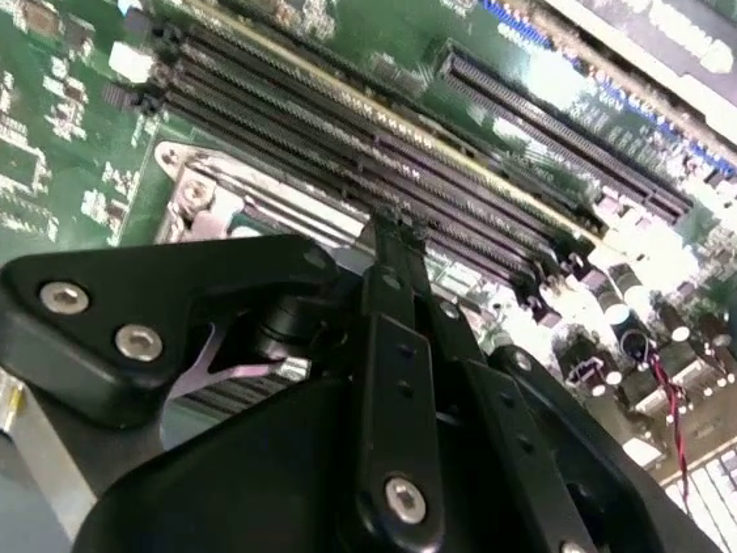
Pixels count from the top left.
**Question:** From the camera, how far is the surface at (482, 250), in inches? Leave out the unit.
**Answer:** 7.1

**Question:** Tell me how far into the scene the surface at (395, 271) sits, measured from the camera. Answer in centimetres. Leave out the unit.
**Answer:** 12.4

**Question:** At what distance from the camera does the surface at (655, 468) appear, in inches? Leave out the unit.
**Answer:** 8.0

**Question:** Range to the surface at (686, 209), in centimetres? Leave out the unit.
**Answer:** 15.9

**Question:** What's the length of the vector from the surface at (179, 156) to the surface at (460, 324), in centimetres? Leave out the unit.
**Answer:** 10.3

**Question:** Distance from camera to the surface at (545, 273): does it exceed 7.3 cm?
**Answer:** yes

